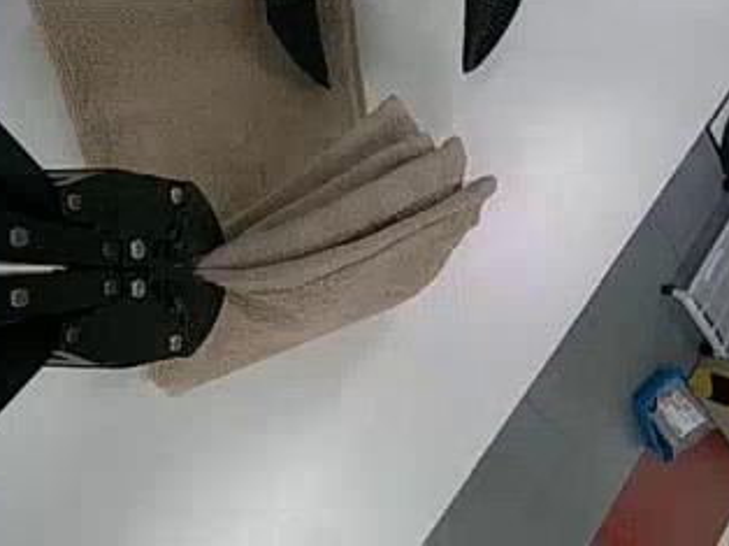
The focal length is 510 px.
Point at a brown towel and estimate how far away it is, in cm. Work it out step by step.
Position in the image: (198, 108)
Edge pixels: (68, 104), (363, 104)
Span in the image = 363 - 68 = 295 px
Actual span ~ 17.2 cm
Depth = focal length * actual span / span in the image = 510 * 17.2 / 295 = 29.7 cm
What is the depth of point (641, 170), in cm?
50.7
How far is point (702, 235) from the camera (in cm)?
196.1
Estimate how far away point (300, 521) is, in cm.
37.7
